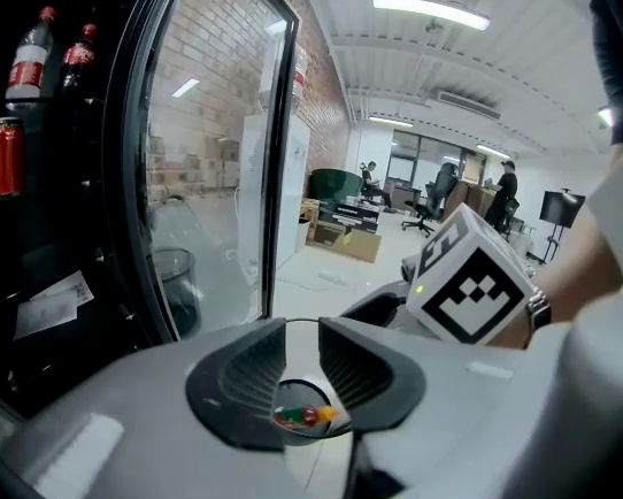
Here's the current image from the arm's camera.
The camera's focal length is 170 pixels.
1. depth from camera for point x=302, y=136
About 81.9 cm.
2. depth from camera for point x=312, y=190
About 209.6 cm.
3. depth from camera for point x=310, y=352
About 55.9 cm.
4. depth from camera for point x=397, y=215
About 368.0 cm.
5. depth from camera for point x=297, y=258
About 117.6 cm.
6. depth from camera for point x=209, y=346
About 6.7 cm.
